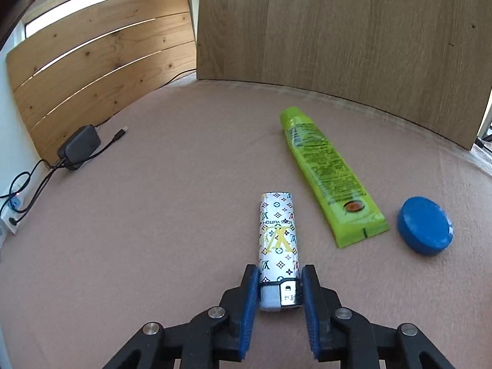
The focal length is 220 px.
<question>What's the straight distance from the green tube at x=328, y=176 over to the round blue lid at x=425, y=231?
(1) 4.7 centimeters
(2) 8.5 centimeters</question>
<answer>(2) 8.5 centimeters</answer>
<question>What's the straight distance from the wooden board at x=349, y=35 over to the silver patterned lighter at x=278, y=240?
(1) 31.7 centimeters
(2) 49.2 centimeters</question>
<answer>(1) 31.7 centimeters</answer>
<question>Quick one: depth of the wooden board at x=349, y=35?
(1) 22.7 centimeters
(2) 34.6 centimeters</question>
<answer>(1) 22.7 centimeters</answer>
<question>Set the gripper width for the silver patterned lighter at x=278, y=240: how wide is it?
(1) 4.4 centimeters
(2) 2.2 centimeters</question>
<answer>(2) 2.2 centimeters</answer>
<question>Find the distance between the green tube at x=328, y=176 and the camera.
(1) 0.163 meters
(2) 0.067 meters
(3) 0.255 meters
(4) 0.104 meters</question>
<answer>(1) 0.163 meters</answer>
